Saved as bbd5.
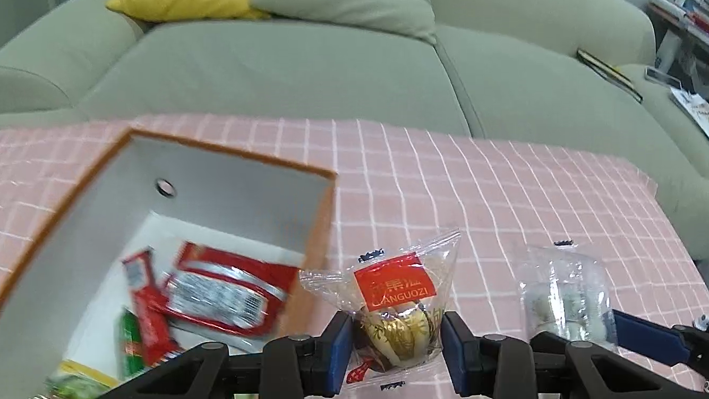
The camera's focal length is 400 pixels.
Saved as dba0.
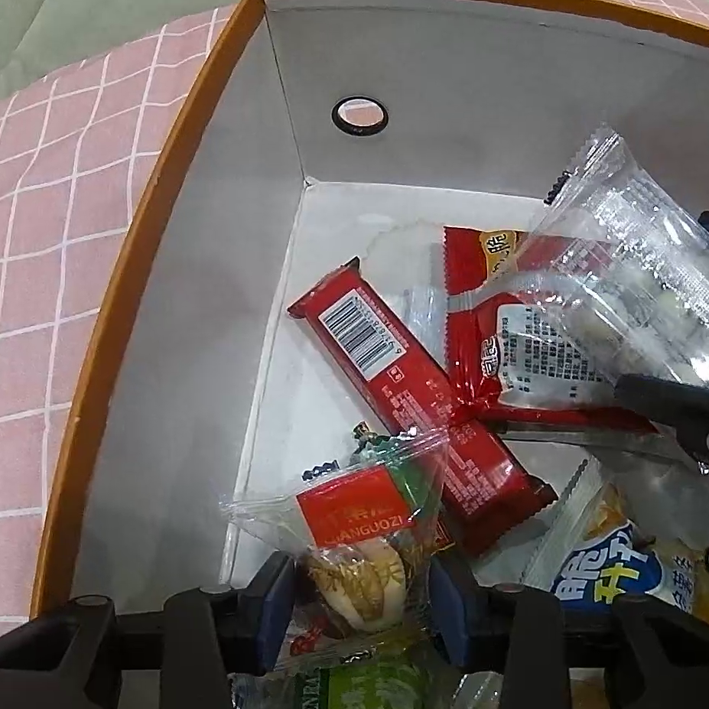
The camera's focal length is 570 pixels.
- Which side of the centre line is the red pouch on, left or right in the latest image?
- right
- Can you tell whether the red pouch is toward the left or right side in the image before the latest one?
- left
